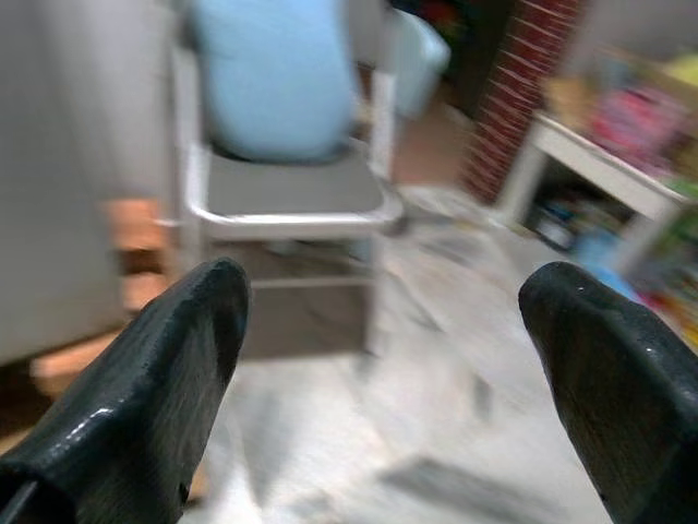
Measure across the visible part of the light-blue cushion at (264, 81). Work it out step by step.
Physical size: about 30.0 cm
Edge pixels: (204, 81), (356, 81)
Size in the image = 356 - 204 = 152 px
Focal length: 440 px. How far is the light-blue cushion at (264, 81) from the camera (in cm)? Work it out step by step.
Depth = focal length * physical size / size in the image = 440 * 30.0 / 152 = 86.8 cm
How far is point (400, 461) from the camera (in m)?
0.893
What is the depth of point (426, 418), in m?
0.972
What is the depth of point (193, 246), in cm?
89.2
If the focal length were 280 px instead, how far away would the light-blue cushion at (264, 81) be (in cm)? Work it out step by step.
Depth = focal length * physical size / size in the image = 280 * 30.0 / 152 = 55.3 cm
